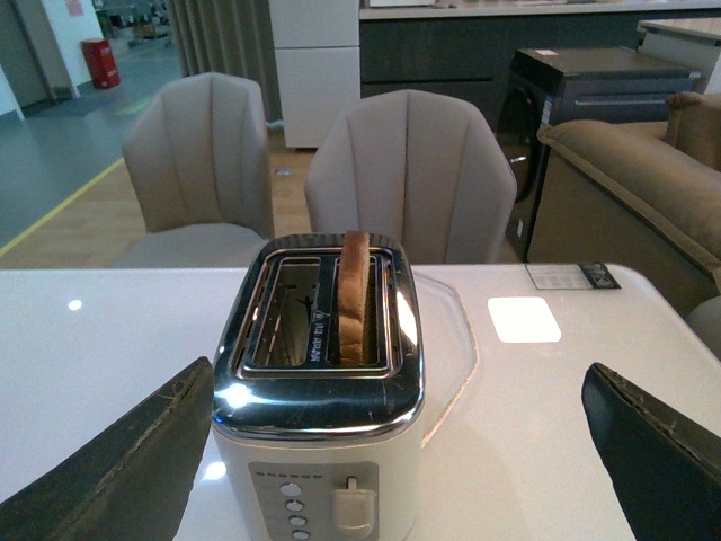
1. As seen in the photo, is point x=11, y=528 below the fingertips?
Yep.
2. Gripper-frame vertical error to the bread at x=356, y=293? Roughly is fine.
Down by 4 inches.
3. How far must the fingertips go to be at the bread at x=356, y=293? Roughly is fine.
9 inches.
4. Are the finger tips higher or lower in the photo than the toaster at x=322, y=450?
Higher.
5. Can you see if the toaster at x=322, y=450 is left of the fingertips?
Yep.
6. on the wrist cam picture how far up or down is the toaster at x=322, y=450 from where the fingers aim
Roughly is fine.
Down by 6 inches.
